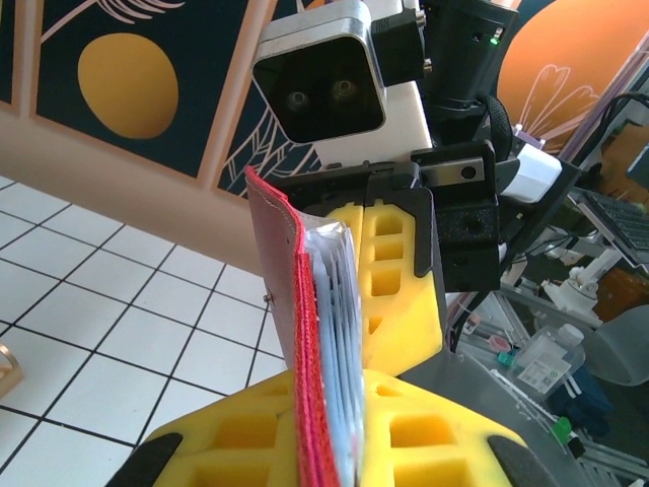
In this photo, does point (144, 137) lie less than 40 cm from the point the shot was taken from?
No
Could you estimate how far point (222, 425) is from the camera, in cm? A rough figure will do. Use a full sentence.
The camera sees point (222, 425) at a depth of 7 cm.
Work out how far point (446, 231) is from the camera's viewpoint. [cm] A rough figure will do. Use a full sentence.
From where the picture was taken, point (446, 231) is about 18 cm away.
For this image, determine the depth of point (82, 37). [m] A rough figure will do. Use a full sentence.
Point (82, 37) is at a depth of 0.67 m.
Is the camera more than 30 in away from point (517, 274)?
Yes
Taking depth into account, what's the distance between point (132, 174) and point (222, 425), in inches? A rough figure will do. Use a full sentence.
The Euclidean distance from point (132, 174) to point (222, 425) measures 32 in.
